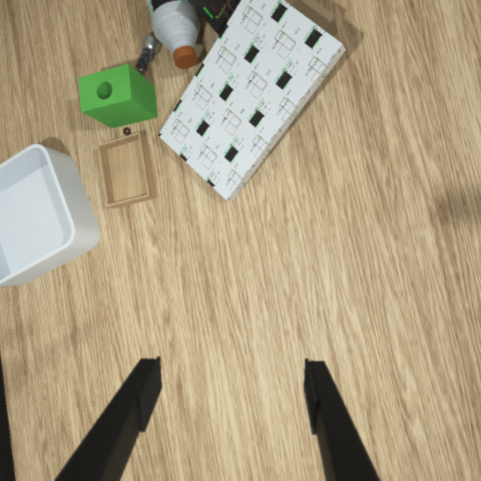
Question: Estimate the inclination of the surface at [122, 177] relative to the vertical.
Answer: approximately 90 deg

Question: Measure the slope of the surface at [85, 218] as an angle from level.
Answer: approximately 90 deg

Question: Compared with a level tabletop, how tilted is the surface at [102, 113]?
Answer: approximately 90 deg

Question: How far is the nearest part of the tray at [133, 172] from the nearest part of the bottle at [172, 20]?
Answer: approximately 10 centimetres

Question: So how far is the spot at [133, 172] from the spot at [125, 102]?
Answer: approximately 10 centimetres

